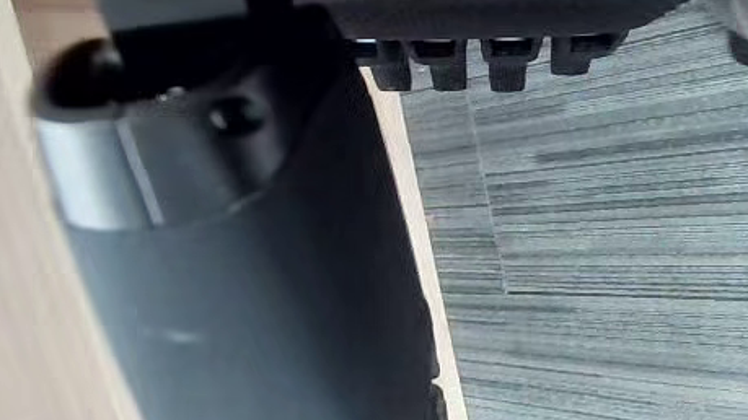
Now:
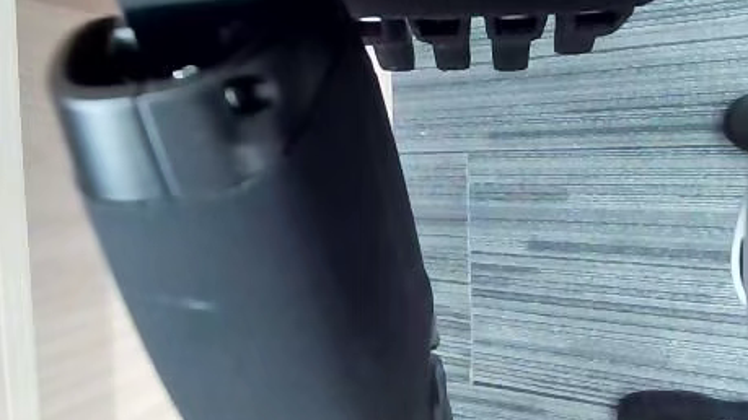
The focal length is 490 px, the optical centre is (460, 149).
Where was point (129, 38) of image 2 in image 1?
on the gripper
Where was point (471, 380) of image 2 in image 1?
[506, 290]
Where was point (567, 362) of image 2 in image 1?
[589, 261]
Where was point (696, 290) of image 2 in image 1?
[701, 175]
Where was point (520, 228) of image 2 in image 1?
[526, 145]
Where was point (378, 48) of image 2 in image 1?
on the gripper
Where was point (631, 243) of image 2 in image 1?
[632, 141]
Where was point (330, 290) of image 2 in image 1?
on the gripper
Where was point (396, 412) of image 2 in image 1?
on the gripper
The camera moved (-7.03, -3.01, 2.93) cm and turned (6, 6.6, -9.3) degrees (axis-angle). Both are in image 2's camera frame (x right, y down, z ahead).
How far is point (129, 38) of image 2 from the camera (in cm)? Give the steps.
Same point in image 1: it moves with the camera, so can't triangulate
Estimated depth ≈ 5.6 cm
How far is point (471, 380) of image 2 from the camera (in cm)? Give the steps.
Same point in image 1: (506, 290)
Lens distortion: small
With the camera's turn undone = (506, 290) rotated by (-6, -6.6, 9.3) degrees = (422, 348)
Parallax in x = 422 − 471 = -49 px
Pixels from centre = 422 − 460 = -38 px
Depth = (focal length × move right − pixels from centre × move ahead) ÷ parallax = (490 × (-7.03) − (-38) × 2.93) ÷ (-49) = (-3444.7 − (-111.34)) ÷ (-49) = -3333.36 ÷ (-49) = 68.0 cm
